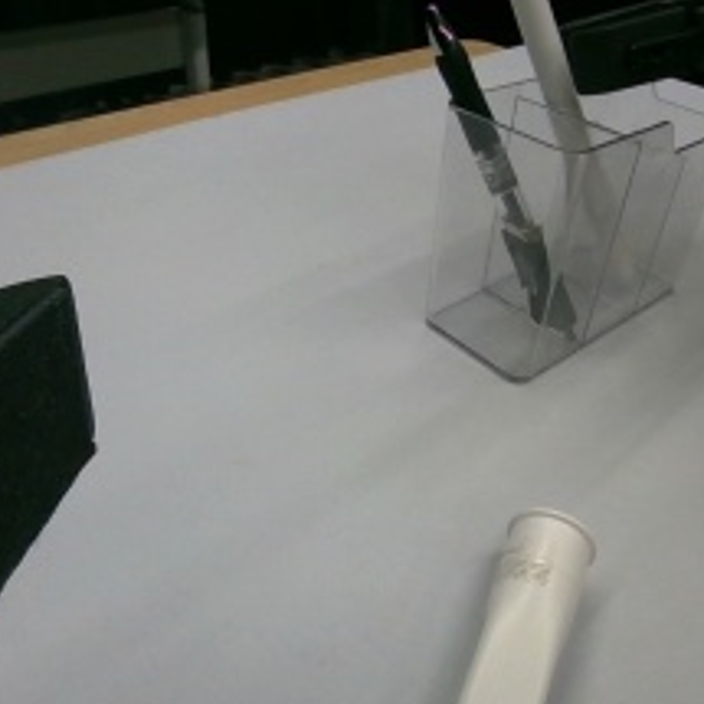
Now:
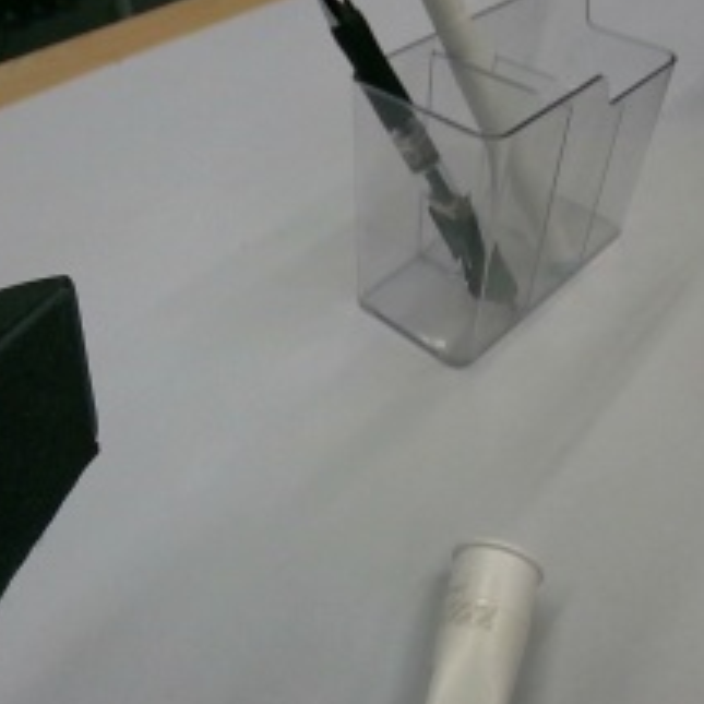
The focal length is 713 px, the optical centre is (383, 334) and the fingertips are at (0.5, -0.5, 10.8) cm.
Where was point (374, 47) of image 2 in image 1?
[472, 78]
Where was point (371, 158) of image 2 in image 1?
[453, 187]
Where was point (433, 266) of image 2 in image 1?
[498, 300]
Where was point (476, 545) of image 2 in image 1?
[534, 514]
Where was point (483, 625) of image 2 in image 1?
[539, 580]
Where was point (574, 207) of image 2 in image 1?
[634, 251]
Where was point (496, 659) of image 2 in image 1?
[550, 613]
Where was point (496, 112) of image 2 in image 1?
[576, 132]
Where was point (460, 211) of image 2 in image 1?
[531, 235]
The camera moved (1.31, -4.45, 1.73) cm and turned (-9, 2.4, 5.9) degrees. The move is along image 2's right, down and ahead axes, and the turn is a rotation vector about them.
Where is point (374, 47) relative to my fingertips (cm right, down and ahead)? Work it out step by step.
In image 1: (472, 78)
Lens distortion: small
Corrected for the turn = (472, 78) rotated by (9, -2.4, -5.9) degrees = (413, -63)
Parallax in y = -63 - 47 = -110 px
Pixels from centre = -63 - 334 = -397 px
Depth = (focal length × move down - pixels from centre × move ahead) / parallax = (713 × (-4.45) - (-397) × 1.73) / (-110) = (-3172.85 - (-686.81)) / (-110) = -2486.04 / (-110) = 22.6 cm
Right of the camera = (x - centre x) × depth / focal length = (374 - 383) × 22.6 / 713 = -0.3 cm
Down from the camera = (y - centre y) × depth / focal length = (47 - 334) × 22.6 / 713 = -9.1 cm
From the fingertips = (right, down, depth) - fingertips = (-0.3, -9.1, 22.6) - (0.5, -0.5, 10.8) = (-0.8, -8.6, 11.8) cm
Between the fingers? no
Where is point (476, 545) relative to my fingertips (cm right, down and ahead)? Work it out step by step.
In image 1: (534, 514)
Lens distortion: small
Corrected for the turn = (534, 514) rotated by (9, -2.4, -5.9) degrees = (511, 383)
Parallax in y = 383 - 545 = -162 px
Pixels from centre = 383 - 334 = 49 px
Depth = (focal length × move down - pixels from centre × move ahead) / parallax = (713 × (-4.45) - 49 × 1.73) / (-162) = (-3172.85 - 84.77) / (-162) = -3257.62 / (-162) = 20.1 cm
Right of the camera = (x - centre x) × depth / focal length = (476 - 383) × 20.1 / 713 = 2.6 cm
Down from the camera = (y - centre y) × depth / focal length = (545 - 334) × 20.1 / 713 = 5.9 cm
From the fingertips = (right, down, depth) - fingertips = (2.6, 5.9, 20.1) - (0.5, -0.5, 10.8) = (2.1, 6.4, 9.3) cm
Between the fingers? no
